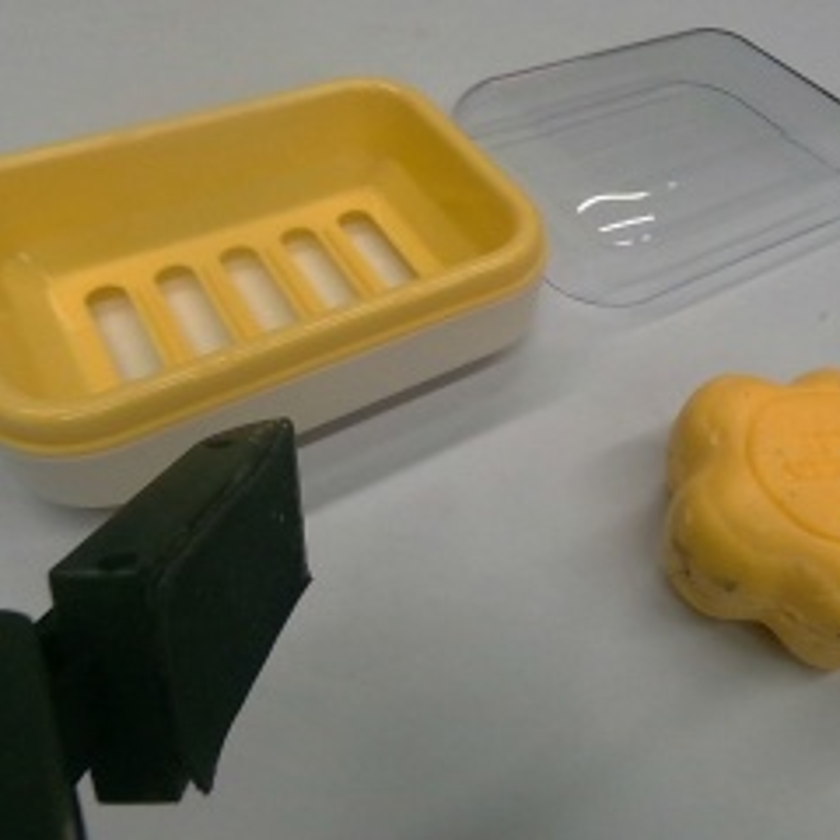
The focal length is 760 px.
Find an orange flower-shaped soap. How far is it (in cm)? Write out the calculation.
Position in the image: (778, 446)
Endpoints: (778, 387), (787, 646)
Size in the image = sqrt((787 - 778)**2 + (646 - 387)**2) = 259 px
Physical size ~ 5.3 cm
Distance = focal length * physical size / size in the image = 760 * 5.3 / 259 = 15.6 cm
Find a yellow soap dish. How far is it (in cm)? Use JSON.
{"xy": [239, 264], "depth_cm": 21.0}
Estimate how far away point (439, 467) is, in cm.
18.3
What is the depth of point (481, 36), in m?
0.32
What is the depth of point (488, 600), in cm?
16.3
